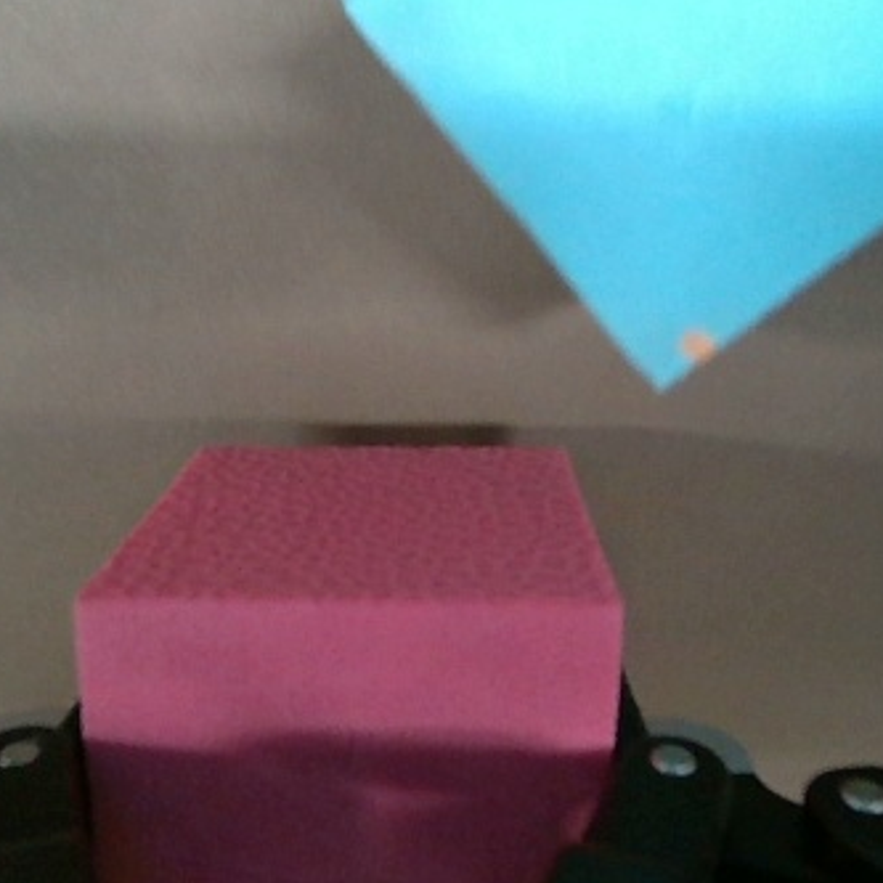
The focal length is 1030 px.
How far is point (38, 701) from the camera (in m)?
0.205
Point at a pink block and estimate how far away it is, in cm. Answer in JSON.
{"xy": [351, 650], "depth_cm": 10.7}
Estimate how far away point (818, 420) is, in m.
0.185
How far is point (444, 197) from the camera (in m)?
0.178
